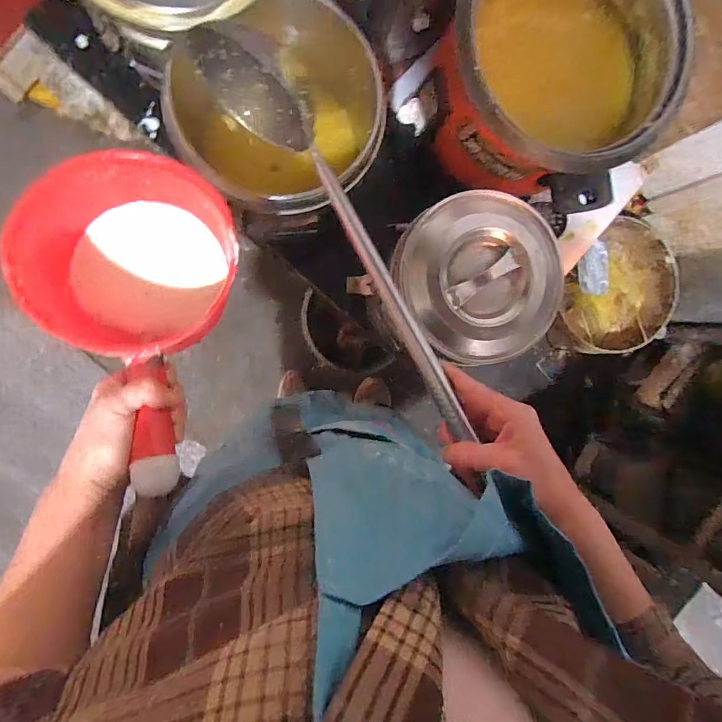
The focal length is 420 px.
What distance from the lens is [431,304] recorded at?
0.526 meters

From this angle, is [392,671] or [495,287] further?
[495,287]

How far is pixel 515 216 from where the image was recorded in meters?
0.523

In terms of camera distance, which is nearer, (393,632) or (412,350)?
(393,632)

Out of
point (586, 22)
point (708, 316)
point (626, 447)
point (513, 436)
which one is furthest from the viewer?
point (626, 447)

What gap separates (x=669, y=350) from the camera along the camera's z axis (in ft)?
3.643

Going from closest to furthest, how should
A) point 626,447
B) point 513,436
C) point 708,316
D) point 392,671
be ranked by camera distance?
1. point 392,671
2. point 513,436
3. point 708,316
4. point 626,447

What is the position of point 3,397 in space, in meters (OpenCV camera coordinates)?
(-0.963, 0.096, 1.113)

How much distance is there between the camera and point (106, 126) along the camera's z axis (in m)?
1.005

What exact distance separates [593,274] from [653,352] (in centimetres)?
35.1

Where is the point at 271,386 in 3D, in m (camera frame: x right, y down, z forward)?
(-0.255, 0.071, 1.202)

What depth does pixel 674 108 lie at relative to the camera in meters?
0.544

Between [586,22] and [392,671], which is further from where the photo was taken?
[586,22]

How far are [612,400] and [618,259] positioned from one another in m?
0.419

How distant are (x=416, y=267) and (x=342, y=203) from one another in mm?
172

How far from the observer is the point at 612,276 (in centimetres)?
102.9

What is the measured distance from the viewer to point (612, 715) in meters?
0.150

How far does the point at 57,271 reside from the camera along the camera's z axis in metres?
0.379

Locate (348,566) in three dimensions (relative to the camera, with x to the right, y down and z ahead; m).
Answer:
(-0.006, 0.093, 0.195)

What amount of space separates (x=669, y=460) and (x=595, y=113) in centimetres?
96.8

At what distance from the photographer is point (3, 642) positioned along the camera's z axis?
25.7 centimetres

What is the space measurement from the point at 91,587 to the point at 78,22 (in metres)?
0.808

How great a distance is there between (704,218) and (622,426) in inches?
22.52
